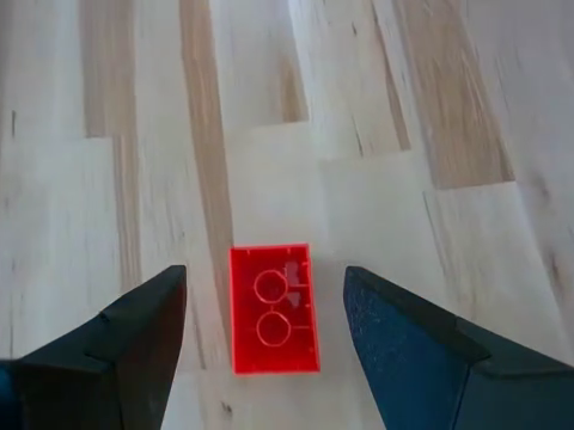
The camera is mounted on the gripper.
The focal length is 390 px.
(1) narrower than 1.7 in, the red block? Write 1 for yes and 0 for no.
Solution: 1
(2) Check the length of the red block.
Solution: Approx. 1.9 in
